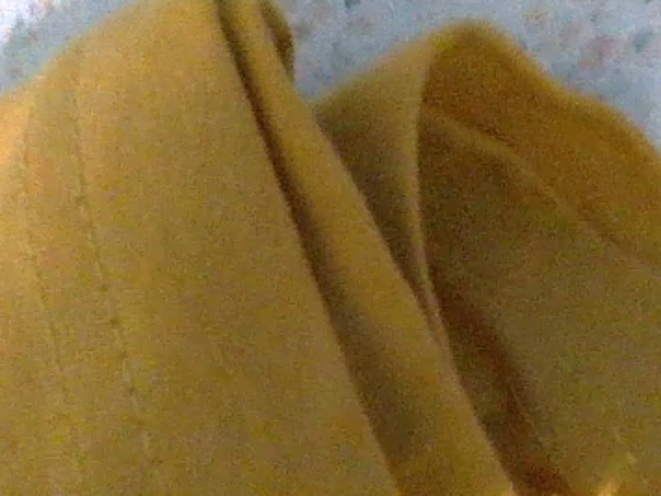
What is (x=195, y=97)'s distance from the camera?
7.3 cm

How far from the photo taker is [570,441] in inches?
3.19

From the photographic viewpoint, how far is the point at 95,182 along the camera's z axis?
73 mm

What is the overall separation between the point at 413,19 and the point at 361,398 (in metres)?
0.050

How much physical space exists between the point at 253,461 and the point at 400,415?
15 millimetres

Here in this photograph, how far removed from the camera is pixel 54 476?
70 mm

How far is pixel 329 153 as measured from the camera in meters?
0.074

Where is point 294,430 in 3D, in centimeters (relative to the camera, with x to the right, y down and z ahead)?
(-0.3, 1.7, 6.8)

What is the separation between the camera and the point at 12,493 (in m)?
0.071

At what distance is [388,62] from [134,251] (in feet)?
0.116

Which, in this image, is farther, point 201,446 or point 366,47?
point 366,47

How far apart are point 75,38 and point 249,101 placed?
0.044 metres

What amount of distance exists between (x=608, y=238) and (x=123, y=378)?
0.058 meters

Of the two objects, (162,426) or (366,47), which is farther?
(366,47)

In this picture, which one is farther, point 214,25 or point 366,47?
point 366,47

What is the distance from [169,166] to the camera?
0.072 meters

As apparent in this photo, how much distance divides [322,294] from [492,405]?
3.0 cm

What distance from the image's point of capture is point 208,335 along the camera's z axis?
0.227 ft

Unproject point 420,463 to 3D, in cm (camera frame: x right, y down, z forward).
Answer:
(0.9, 2.2, 7.1)

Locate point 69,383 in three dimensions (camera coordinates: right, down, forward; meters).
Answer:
(-0.026, 0.013, 0.071)

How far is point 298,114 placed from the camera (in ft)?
0.244
